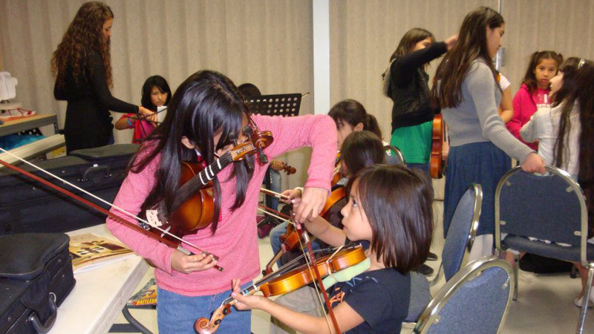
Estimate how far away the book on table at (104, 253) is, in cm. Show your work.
Endpoints: (72, 268), (131, 251)
Actual size ≈ 18.3 cm
Size in the image = √((131 − 72)² + (268 − 251)²) = 61 px
Focal length ≈ 490 px
Depth = focal length × actual size ÷ size in the image = 490 × 18.3 ÷ 61 = 147.0 cm
